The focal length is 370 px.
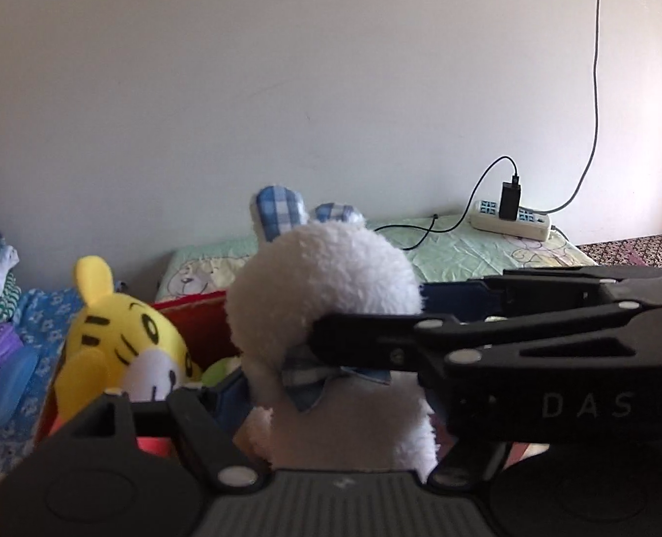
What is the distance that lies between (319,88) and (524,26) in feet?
1.533

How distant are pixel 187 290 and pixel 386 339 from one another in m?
0.482

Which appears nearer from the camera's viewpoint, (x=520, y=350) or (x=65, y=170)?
(x=520, y=350)

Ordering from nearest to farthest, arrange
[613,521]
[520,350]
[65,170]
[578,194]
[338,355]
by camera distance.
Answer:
[613,521] < [520,350] < [338,355] < [65,170] < [578,194]

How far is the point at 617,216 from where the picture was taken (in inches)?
34.16

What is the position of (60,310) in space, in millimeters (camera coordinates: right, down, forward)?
(-468, 68, 503)

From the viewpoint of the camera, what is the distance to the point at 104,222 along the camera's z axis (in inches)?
23.68

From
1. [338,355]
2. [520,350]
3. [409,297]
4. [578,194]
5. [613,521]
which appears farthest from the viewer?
[578,194]

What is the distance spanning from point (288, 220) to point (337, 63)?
494 mm

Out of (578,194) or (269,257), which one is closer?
(269,257)

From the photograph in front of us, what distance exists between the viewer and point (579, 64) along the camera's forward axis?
62.3 cm

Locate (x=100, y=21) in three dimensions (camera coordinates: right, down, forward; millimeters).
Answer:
(-399, -426, 426)

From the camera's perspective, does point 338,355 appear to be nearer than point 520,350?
No

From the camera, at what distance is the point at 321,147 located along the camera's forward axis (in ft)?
2.076

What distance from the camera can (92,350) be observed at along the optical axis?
16.3 cm

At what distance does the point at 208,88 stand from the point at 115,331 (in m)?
0.502

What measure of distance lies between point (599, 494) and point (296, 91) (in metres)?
0.643

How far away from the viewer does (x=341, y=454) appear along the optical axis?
121mm

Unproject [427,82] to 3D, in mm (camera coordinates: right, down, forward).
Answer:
(175, -348, 606)

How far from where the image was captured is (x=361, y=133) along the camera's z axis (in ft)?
2.082

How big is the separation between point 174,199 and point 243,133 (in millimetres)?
172

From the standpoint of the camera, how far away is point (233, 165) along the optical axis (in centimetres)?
61.6

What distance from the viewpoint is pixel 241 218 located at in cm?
66.4
